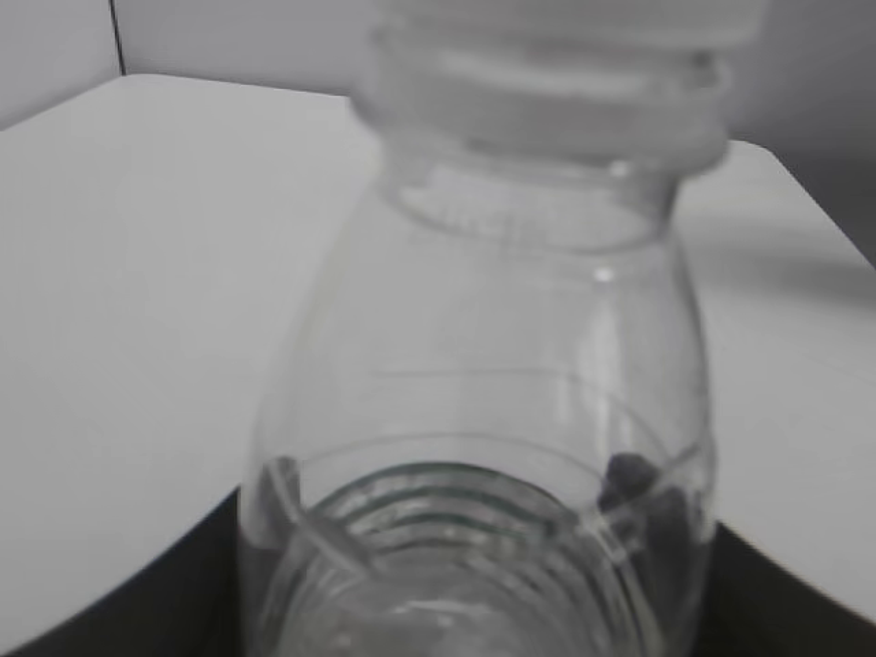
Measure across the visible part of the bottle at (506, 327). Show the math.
True span ~ 18.8 cm
Endpoints: (307, 309), (706, 347)
Span in pixels = sqrt((706 - 307)**2 + (347 - 309)**2) = 401 px
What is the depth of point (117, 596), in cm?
7.7
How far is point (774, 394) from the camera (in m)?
0.30
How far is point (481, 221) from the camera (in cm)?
40.8
